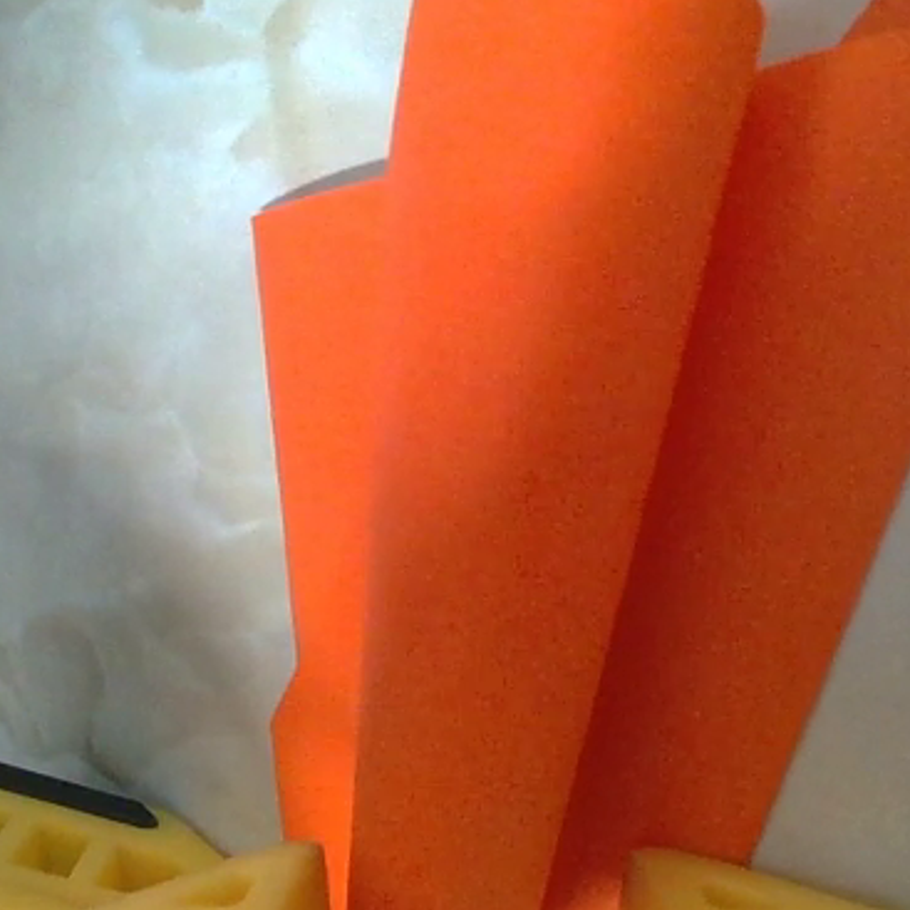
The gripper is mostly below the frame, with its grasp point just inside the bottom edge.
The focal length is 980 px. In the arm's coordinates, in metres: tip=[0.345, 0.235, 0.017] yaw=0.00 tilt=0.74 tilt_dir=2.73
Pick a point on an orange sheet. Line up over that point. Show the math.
Orange sheet: at (546, 685)
Going straight down, the gripper lands at: (490, 892)
Gap right in the image ≈ 0.010 m
Gap up in the image ≈ 0.024 m
Image right, in the arm's axes = (cos(yaw), sin(yaw)) = (cos(0.00), sin(0.00)) = (1.000, 0.000)
Image up, in the arm's axes = (-sin(yaw), cos(yaw)) = (0.000, 1.000)
Move = gap right · image right + gap up · image up = 0.010 · (1.000, 0.000) + 0.024 · (0.000, 1.000) = (0.010, 0.024) m
Goal = tip + move = (0.345, 0.235) + (0.010, 0.024) = (0.355, 0.259) m
Length of the move = √(0.010² + 0.024²) = 0.026 m
Lined up already (within 0.02 m)? 0.026 ≥ 0.02, so no
